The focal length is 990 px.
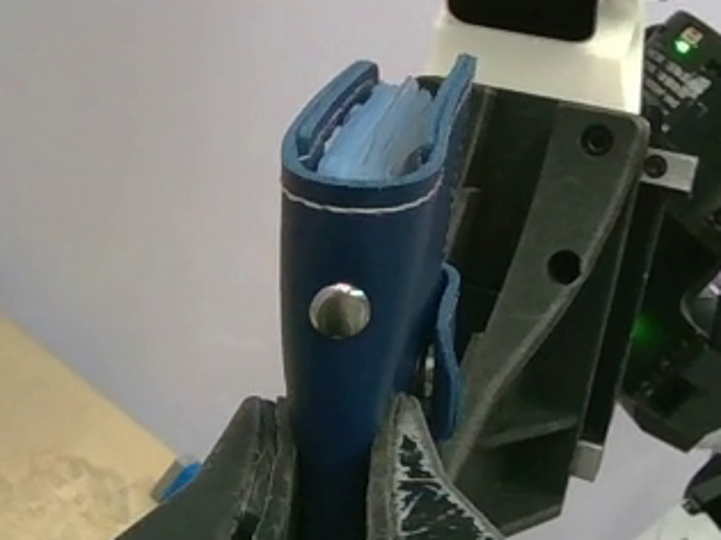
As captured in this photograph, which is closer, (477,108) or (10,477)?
(477,108)

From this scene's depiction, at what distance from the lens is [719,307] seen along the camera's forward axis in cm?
35.9

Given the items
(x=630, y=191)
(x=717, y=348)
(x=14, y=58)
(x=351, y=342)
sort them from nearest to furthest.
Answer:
(x=351, y=342) → (x=630, y=191) → (x=717, y=348) → (x=14, y=58)

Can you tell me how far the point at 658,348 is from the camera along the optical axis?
0.357m

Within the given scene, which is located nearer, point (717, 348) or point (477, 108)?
point (477, 108)

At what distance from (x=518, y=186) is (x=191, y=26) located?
600 millimetres

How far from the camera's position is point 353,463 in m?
0.114

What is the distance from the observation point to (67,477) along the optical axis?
746 millimetres

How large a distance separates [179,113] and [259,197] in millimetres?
96

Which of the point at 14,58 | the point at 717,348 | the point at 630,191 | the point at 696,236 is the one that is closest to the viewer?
the point at 630,191

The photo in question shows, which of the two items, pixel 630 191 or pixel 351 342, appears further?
pixel 630 191

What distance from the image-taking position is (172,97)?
2.659 feet

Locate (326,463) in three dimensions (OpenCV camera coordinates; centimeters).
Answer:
(-0.4, 2.2, 11.4)

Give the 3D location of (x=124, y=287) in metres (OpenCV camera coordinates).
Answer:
(-0.202, 0.014, 0.855)

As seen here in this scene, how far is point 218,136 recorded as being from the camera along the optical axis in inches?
31.82

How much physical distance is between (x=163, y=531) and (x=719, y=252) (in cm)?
28.6

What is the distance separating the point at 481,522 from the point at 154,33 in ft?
2.499

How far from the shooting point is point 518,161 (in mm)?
248

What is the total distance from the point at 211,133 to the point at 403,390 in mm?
706

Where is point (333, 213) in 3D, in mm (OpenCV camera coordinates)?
(-3, -6, 105)

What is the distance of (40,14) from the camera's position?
822 mm

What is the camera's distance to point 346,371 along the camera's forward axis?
111mm

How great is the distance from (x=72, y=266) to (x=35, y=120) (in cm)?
12.9
